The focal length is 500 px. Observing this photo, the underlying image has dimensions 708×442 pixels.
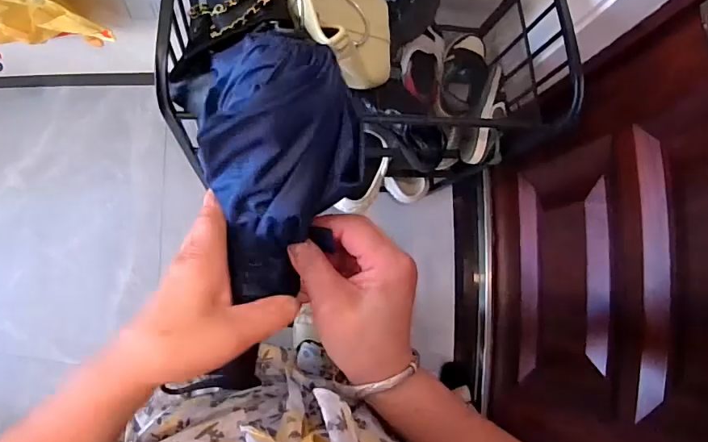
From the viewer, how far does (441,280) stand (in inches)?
54.54

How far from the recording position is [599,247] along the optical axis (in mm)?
933

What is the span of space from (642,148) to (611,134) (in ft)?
0.357

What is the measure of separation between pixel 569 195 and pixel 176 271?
0.984 metres

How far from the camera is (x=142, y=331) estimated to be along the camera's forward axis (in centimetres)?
25.4

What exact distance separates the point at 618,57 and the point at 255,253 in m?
0.850

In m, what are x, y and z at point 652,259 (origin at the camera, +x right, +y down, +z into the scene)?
(0.538, 0.082, 0.770)

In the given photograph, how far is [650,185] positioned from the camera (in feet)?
2.581

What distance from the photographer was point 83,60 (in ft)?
3.291

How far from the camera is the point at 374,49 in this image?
2.158 feet

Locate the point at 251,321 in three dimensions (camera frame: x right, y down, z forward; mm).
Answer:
(-57, 59, 277)

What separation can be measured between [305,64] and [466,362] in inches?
50.57

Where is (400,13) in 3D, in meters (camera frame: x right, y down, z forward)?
(0.092, -0.370, 0.836)

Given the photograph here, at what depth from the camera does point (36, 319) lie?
1.181 m

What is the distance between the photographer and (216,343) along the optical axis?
26.3 cm

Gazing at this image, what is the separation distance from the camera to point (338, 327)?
0.293m
